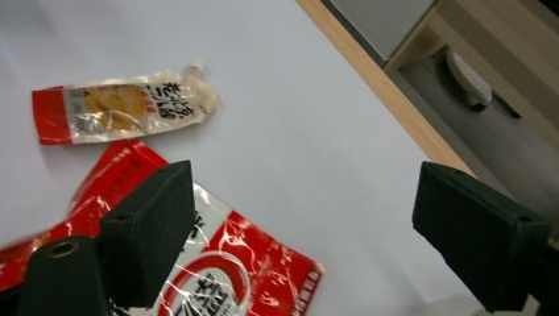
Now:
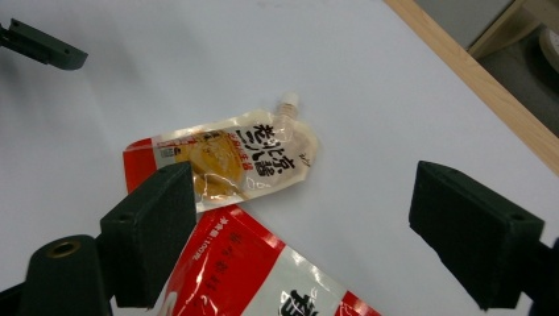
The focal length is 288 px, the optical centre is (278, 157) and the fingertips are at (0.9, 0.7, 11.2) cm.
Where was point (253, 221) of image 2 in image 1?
[153, 154]
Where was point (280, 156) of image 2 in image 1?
[184, 107]
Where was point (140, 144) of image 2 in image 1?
[51, 88]
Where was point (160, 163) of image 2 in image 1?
[68, 103]
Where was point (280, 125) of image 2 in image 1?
[186, 83]
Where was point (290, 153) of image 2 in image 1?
[192, 104]
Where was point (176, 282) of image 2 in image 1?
[78, 193]
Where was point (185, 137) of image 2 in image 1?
[96, 86]
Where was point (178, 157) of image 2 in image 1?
[87, 98]
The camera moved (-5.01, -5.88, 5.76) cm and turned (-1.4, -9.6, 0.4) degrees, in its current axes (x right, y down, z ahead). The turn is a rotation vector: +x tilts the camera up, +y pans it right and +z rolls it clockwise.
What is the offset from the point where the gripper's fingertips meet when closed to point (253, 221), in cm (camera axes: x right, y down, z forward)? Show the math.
Same point in image 1: (153, 154)
Lens distortion: small
Without the rotation = (153, 154) rotated by (1.4, 9.6, -0.4) degrees = (207, 148)
Disparity in y = 148 − 221 = -73 px
Pixels from centre = 148 − 157 = -9 px
Depth = (focal length × move down − pixels from centre × move ahead) / disparity = (288 × (-5.88) − (-9) × 5.76) / (-73) = (-1693.44 − (-51.84)) / (-73) = -1641.6 / (-73) = 22.5 cm
Right of the camera = (x − centre x) × depth / focal length = (253 − 278) × 22.5 / 288 = -2.0 cm
Down from the camera = (y − centre y) × depth / focal length = (221 − 157) × 22.5 / 288 = 5.0 cm
Offset = (right, down, depth) − fingertips = (-2.0, 5.0, 22.5) − (0.9, 0.7, 11.2) = (-2.9, 4.3, 11.3) cm
Between the fingers? no
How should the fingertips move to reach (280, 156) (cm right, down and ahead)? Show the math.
Same point in image 1: (184, 107)
Lens distortion: small
Without the rotation = (184, 107) rotated by (1.4, 9.6, -0.4) degrees = (234, 102)
Disparity in y = 102 − 156 = -54 px
Pixels from centre = 102 − 157 = -55 px
Depth = (focal length × move down − pixels from centre × move ahead) / disparity = (288 × (-5.88) − (-55) × 5.76) / (-54) = (-1693.44 − (-316.8)) / (-54) = -1376.64 / (-54) = 25.5 cm
Right of the camera = (x − centre x) × depth / focal length = (280 − 278) × 25.5 / 288 = 0.2 cm
Down from the camera = (y − centre y) × depth / focal length = (156 − 157) × 25.5 / 288 = -0.1 cm
Offset = (right, down, depth) − fingertips = (0.2, -0.1, 25.5) − (0.9, 0.7, 11.2) = (-0.7, -0.8, 14.3) cm
Between the fingers? no
